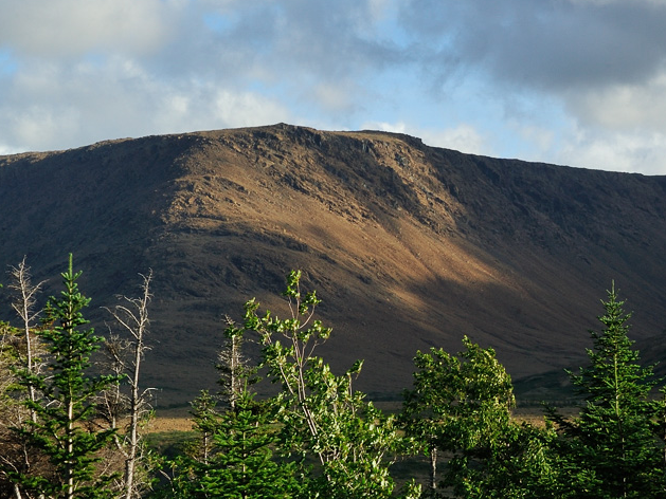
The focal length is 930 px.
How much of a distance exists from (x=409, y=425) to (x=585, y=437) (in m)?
5.82

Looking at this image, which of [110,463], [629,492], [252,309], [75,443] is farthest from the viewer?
[110,463]

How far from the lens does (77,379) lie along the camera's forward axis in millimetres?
20660

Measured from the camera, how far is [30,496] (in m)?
23.0

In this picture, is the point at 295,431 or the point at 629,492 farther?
the point at 629,492

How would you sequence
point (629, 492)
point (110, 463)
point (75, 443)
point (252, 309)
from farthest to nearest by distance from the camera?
point (110, 463)
point (629, 492)
point (75, 443)
point (252, 309)

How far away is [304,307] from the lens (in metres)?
18.0

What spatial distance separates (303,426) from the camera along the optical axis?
17.8 meters

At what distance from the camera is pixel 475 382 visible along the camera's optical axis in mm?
31539

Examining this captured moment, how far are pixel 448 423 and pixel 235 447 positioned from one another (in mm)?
11212

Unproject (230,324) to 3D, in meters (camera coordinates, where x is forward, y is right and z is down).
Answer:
(18.85, -2.09, 1.54)

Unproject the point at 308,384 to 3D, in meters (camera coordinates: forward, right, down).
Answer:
(17.30, -0.46, 2.55)

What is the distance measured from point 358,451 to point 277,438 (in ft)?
9.90

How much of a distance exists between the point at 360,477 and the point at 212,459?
25.5 feet

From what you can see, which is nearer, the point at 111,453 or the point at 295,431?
the point at 295,431

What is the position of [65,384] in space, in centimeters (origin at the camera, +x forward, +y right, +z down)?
(2062, -599, 304)

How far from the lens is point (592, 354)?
32204mm

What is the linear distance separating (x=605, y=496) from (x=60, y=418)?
597 inches

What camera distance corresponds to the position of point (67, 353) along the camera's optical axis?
20.7 metres

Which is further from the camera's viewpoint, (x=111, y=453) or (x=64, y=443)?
(x=111, y=453)

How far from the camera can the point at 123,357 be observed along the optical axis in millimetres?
32082

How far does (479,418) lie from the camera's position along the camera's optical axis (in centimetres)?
3106

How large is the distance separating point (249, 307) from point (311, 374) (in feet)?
5.50
